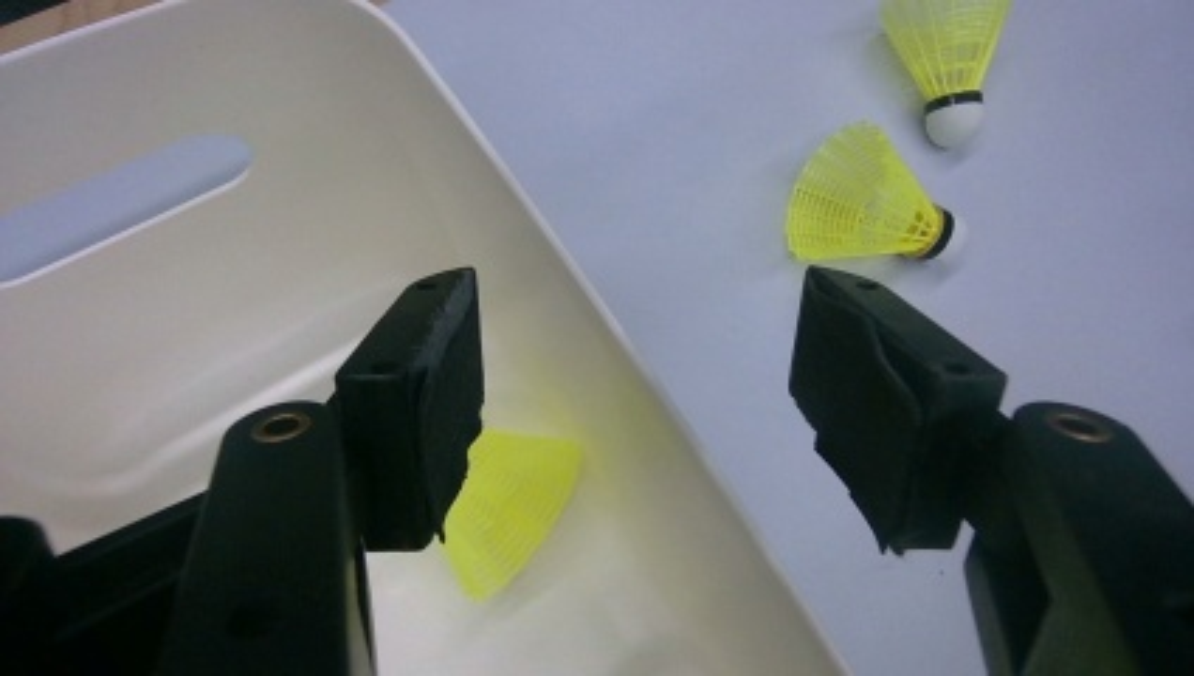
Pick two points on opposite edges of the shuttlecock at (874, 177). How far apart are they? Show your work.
Physical span ≈ 5.6 cm
Endpoints: (874, 125), (874, 254)
Span in the image = 254 - 125 = 129 px
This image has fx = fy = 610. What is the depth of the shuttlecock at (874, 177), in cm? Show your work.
Distance = focal length * physical span / span in the image = 610 * 5.6 / 129 = 26.5 cm
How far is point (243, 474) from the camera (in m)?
0.064
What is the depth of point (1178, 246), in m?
0.327
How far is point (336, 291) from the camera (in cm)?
26.3
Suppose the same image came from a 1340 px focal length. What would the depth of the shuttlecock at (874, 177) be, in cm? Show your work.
Distance = focal length * physical span / span in the image = 1340 * 5.6 / 129 = 58.2 cm
